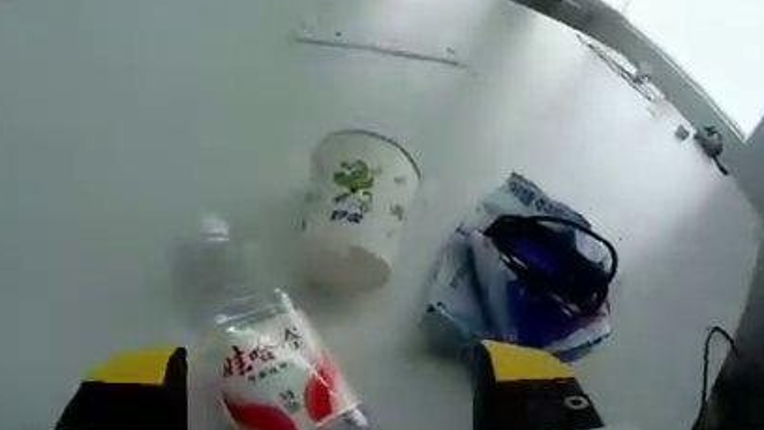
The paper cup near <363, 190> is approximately 5 cm in width.
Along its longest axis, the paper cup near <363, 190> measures 9 cm.
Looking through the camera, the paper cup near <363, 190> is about 22 cm away.
